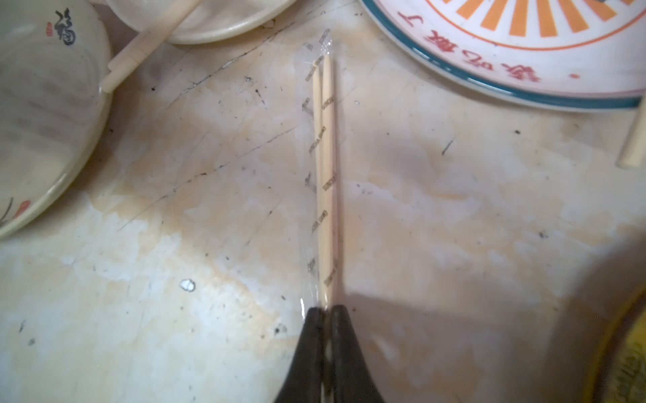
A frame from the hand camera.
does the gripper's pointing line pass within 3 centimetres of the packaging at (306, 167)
no
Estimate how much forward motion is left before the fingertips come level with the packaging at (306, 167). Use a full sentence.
In the gripper's forward direction, the gap from the tips to the packaging at (306, 167) measures 5 centimetres.
